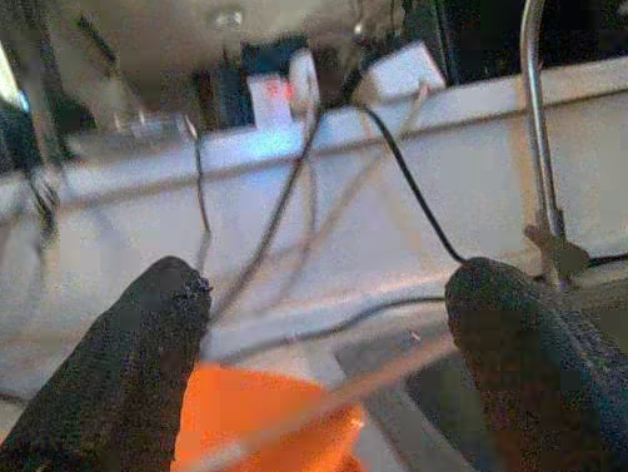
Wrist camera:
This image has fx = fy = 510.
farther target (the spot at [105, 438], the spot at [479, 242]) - the spot at [479, 242]
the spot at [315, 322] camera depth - 56.6 cm
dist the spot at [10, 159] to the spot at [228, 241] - 26.6 cm
